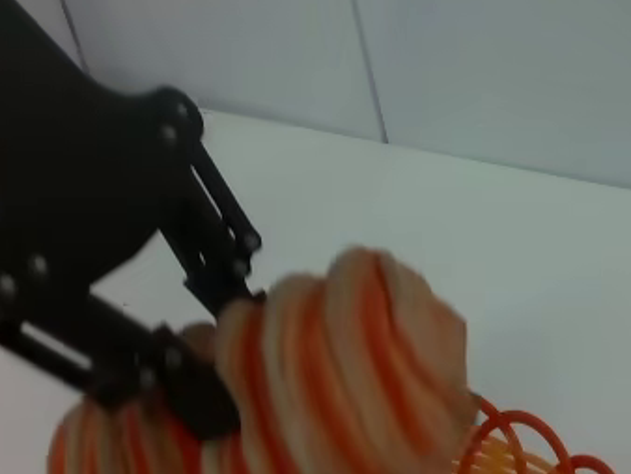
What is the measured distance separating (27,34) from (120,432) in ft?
0.309

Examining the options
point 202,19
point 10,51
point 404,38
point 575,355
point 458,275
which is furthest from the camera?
point 202,19

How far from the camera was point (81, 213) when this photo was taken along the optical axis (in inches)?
10.15

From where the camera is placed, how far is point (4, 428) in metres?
0.519

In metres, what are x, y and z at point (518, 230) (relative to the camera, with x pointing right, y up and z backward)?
(0.101, 0.003, -0.558)

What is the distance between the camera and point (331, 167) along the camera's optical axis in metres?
0.696

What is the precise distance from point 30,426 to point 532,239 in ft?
0.796

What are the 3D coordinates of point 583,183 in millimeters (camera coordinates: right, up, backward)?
(141, 28, -586)

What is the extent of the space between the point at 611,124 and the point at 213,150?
12.14 inches

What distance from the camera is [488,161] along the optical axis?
0.644 meters

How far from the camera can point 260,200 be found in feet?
2.216

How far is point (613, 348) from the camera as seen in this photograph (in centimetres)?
44.8

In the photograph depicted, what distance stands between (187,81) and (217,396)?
0.632m

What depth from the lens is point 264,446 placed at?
26.3 cm

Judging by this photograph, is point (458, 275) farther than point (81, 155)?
Yes

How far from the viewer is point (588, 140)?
0.578m

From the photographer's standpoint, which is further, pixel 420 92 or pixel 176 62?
pixel 176 62

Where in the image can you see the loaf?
(338, 390)
